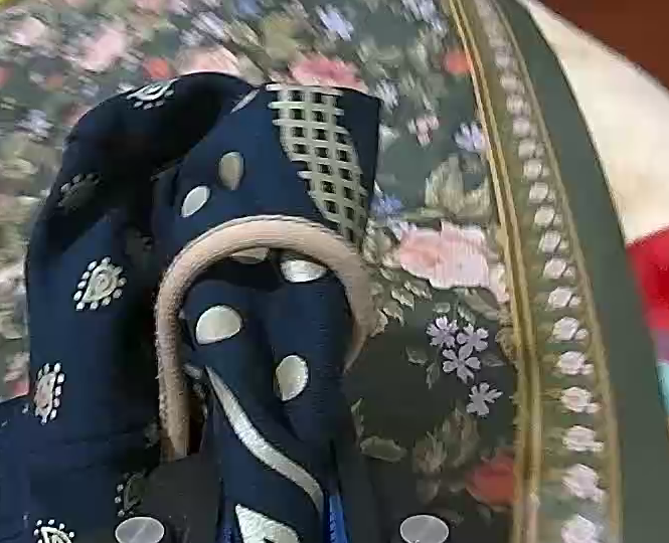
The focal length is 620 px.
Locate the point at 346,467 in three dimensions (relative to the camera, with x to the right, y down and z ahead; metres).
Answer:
(0.002, 0.029, 0.091)

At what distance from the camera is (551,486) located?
0.646ft

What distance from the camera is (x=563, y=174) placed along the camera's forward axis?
1.025ft

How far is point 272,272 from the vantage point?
0.103 m

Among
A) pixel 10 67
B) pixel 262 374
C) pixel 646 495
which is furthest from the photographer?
pixel 10 67

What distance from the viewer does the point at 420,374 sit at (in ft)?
0.785

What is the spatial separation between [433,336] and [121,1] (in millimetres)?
432

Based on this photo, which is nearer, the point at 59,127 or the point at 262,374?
the point at 262,374

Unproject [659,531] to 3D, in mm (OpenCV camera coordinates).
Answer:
(111, 86, 176)

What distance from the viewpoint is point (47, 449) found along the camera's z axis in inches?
4.53

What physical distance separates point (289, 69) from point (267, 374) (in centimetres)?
32.2

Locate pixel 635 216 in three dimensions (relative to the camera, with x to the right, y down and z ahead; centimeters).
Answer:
(15.6, -2.7, 29.5)

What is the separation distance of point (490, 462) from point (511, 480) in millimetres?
11

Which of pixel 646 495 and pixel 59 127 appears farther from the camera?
pixel 59 127

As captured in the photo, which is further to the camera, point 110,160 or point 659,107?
point 659,107

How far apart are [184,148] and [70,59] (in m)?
0.438

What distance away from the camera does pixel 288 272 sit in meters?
0.103

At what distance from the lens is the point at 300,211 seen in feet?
0.344

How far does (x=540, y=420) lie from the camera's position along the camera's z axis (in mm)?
215

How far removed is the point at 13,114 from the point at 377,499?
19.93 inches

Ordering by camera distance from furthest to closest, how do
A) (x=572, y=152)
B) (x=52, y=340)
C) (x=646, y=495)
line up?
(x=572, y=152), (x=646, y=495), (x=52, y=340)

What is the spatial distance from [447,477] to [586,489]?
5.0 centimetres

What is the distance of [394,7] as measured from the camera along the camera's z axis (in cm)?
40.8
